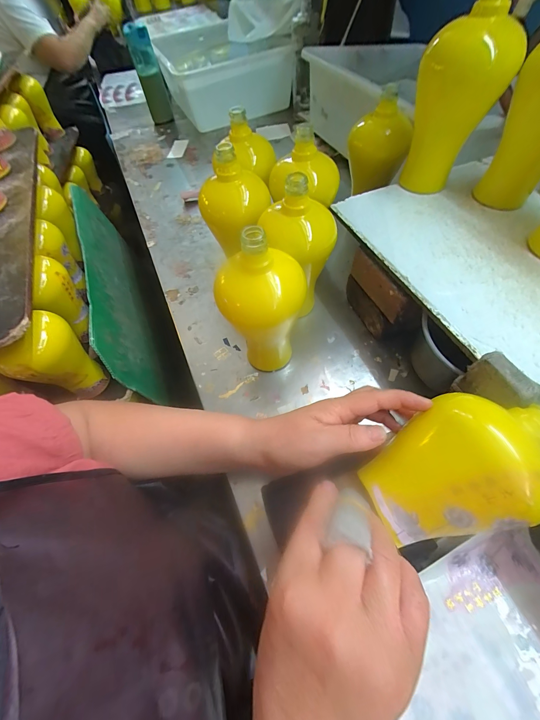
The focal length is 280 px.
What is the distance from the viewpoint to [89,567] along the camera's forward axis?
0.608ft

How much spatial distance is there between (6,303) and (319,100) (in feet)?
2.520

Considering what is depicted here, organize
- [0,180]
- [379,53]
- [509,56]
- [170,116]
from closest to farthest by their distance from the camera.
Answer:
1. [509,56]
2. [0,180]
3. [379,53]
4. [170,116]

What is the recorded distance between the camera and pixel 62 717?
13.5 cm

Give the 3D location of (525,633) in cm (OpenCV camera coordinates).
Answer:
(24.1, 25.7, 26.6)

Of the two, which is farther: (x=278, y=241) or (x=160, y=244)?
(x=160, y=244)

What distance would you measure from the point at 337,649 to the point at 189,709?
0.395 feet

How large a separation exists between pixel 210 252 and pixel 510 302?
1.666 ft

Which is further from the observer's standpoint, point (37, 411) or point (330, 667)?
point (37, 411)

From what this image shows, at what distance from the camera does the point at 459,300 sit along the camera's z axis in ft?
1.056

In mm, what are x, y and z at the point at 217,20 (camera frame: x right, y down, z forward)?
(-121, -776, 647)

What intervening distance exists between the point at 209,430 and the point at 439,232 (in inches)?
15.58

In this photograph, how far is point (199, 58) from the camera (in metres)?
0.792

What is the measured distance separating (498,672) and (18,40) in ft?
4.741

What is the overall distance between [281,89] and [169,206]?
0.552 meters

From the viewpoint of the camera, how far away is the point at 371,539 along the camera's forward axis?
16.9 centimetres

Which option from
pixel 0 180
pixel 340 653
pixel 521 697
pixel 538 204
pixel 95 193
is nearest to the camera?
pixel 340 653

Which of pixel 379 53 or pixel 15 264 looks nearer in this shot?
pixel 15 264

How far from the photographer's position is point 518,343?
0.288m

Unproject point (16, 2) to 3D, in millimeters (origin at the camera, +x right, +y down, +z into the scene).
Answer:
(-519, -732, 580)

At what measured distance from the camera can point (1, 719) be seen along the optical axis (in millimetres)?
124

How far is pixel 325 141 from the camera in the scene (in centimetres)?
75.0

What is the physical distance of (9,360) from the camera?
0.374 metres
